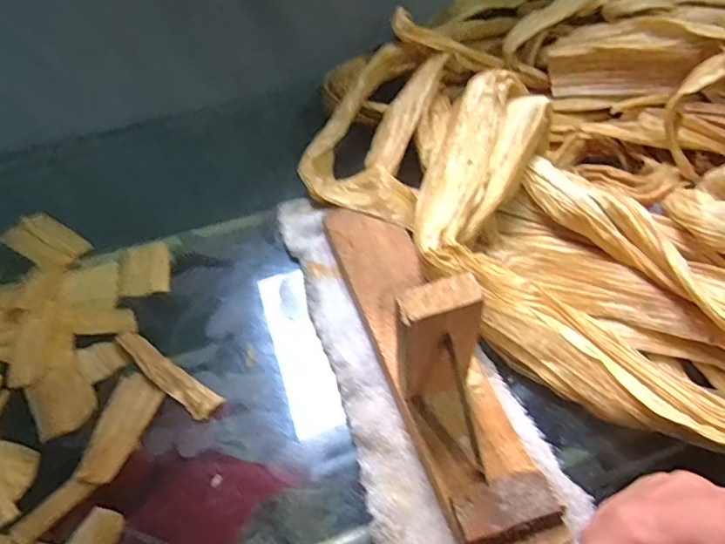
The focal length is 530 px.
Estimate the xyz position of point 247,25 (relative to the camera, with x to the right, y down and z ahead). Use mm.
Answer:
(-108, -231, 502)

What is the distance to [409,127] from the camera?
472 mm

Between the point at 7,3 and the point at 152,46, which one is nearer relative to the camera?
the point at 7,3

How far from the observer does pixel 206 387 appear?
1.222 ft

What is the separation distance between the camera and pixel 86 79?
1.629ft

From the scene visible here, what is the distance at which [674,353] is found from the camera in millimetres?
370

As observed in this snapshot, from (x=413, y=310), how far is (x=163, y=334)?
22.0 centimetres

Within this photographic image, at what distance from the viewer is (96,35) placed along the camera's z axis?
1.550ft

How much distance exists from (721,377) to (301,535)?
38.3cm

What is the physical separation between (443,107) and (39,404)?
0.402 meters

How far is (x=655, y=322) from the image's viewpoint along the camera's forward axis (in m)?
0.373

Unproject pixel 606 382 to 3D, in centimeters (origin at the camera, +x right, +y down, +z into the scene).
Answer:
(15.6, 7.1, 34.3)

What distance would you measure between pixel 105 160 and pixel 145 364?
0.279 meters

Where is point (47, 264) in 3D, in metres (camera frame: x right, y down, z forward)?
(-0.253, -0.006, 0.429)

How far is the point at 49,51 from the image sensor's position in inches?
18.49

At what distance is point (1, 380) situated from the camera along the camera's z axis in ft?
1.223

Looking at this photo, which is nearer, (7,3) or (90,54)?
(7,3)

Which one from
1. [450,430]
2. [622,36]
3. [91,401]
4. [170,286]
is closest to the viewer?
[450,430]

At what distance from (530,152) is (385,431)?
0.814ft

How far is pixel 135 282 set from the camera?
0.423 metres

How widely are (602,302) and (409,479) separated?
18.9cm

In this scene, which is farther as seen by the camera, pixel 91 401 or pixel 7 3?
pixel 7 3

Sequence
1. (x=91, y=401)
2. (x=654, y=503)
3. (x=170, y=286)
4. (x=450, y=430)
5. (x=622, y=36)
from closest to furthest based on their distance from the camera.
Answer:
(x=654, y=503) → (x=450, y=430) → (x=91, y=401) → (x=170, y=286) → (x=622, y=36)
